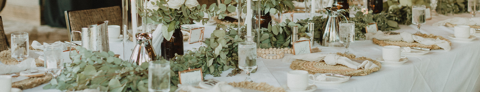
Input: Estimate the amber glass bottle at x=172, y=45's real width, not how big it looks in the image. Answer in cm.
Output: roughly 10.2 centimetres
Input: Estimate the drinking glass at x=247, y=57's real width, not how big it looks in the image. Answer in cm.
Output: roughly 6.5 centimetres
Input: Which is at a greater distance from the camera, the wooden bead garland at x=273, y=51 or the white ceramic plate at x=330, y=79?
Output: the wooden bead garland
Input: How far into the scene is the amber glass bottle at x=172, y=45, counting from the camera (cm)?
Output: roughly 224.4 centimetres
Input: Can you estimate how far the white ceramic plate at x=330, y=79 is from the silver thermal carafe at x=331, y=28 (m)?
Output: roughly 0.748 metres
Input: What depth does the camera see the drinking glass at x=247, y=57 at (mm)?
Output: roughly 1838 millimetres
